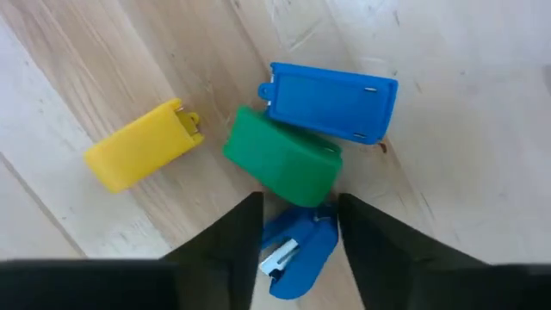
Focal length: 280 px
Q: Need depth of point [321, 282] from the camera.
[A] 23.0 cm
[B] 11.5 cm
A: [B] 11.5 cm
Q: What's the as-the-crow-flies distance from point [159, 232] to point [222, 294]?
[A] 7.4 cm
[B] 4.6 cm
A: [A] 7.4 cm
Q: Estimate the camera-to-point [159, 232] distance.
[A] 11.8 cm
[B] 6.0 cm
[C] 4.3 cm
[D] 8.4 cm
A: [A] 11.8 cm
